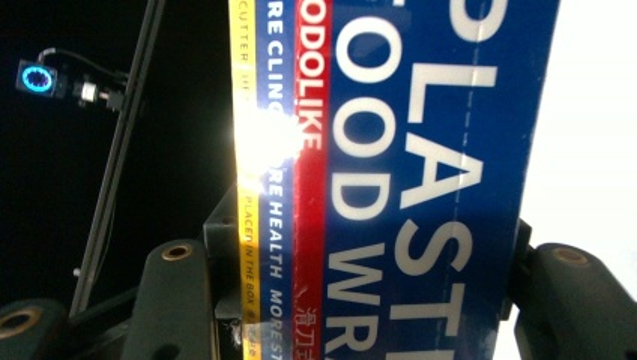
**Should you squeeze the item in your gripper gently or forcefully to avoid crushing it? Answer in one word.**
Gently

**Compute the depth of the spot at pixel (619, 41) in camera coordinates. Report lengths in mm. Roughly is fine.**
250 mm

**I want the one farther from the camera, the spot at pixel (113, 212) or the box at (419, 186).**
The spot at pixel (113, 212)

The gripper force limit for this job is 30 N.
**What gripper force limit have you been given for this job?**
30 N

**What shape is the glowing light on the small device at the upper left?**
A round ring

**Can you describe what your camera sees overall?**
A blue package with red and yellow stripes and large white lettering is right in front of the camera, between dark gripper parts, with a bright glare on it. The background is black on the left and bright white on the right. A small device with a glowing blue ring is visible at the upper left.

